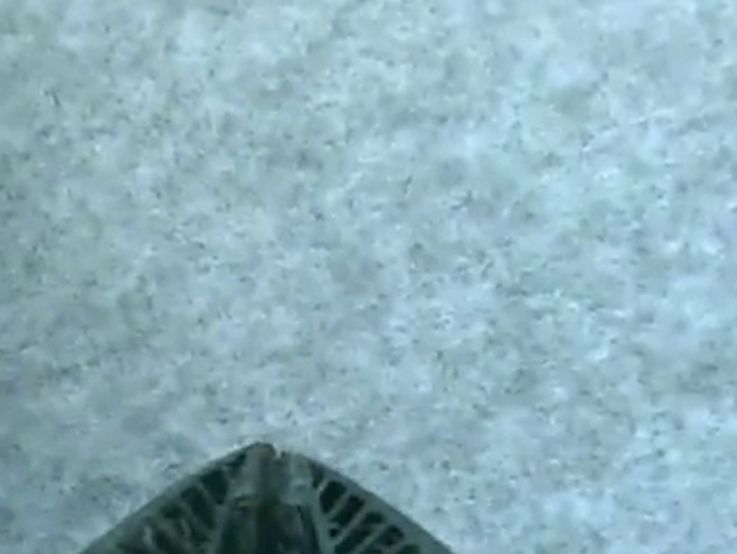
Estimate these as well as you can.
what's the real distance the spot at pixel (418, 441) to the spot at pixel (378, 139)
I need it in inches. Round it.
2
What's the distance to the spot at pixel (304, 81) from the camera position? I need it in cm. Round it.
16
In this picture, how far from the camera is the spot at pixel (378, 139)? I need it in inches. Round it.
6
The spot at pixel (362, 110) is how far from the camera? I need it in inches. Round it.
6
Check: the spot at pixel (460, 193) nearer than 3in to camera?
no
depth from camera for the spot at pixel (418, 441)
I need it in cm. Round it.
14
